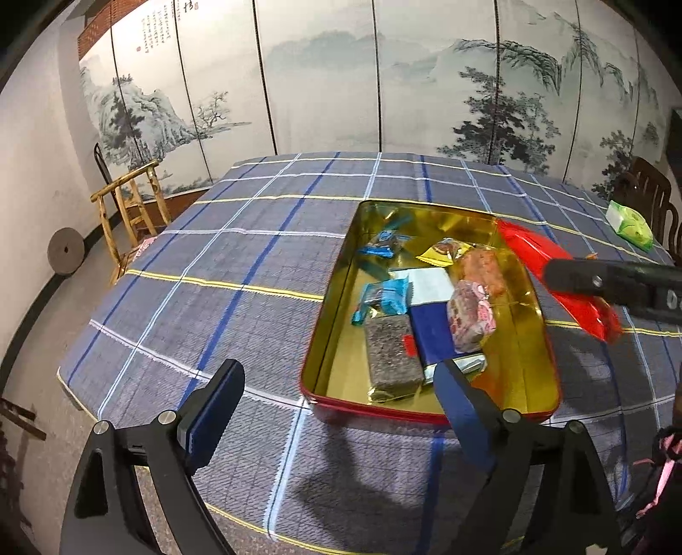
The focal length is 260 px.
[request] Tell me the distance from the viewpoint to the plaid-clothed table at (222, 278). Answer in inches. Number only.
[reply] 11.6
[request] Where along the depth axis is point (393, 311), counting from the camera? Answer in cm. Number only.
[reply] 21.3
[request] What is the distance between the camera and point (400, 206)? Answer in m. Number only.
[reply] 0.292
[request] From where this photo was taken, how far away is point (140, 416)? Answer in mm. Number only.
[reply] 171
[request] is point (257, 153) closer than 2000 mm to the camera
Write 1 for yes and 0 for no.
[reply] 1
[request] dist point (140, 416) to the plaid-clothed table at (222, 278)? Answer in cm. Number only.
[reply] 18.7
